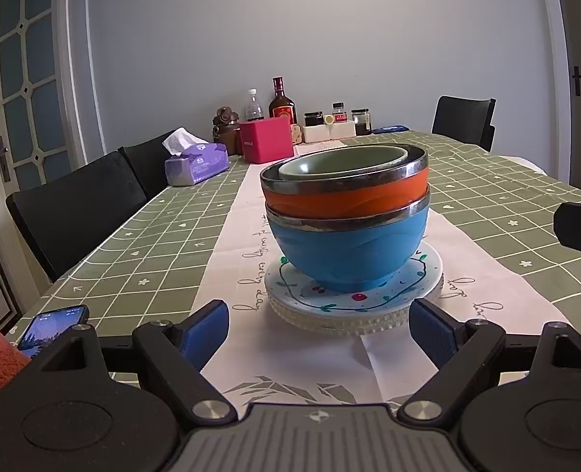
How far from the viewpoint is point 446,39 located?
1.198m

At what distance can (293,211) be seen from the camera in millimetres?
235

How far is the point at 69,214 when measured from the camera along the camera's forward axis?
52.5 centimetres

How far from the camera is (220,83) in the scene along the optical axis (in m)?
1.269

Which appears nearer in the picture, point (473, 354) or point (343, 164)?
point (473, 354)

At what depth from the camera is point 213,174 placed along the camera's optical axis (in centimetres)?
91.3

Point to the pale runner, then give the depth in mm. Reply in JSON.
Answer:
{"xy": [239, 235], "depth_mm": 483}

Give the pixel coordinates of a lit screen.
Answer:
(53, 327)

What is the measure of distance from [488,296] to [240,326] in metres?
0.202

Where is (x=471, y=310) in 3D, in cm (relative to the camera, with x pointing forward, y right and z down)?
(24.3, 13.4, 5.8)

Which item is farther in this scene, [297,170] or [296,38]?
[296,38]

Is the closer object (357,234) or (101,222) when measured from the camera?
(357,234)

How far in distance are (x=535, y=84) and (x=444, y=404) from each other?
68.98 inches

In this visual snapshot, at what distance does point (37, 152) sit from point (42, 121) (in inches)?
6.48

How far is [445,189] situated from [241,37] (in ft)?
3.420

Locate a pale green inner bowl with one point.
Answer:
[341,163]

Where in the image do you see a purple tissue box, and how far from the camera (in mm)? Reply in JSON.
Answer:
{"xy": [196, 170], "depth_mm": 858}

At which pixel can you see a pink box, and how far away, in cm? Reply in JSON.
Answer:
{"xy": [266, 141], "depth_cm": 97.6}

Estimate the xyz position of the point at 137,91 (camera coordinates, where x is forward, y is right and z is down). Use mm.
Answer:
(1274, -625, -571)

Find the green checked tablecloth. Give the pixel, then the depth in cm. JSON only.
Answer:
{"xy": [501, 196], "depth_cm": 47.0}

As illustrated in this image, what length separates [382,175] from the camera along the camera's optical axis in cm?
21.5

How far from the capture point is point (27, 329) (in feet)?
0.961

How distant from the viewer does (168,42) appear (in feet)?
3.952
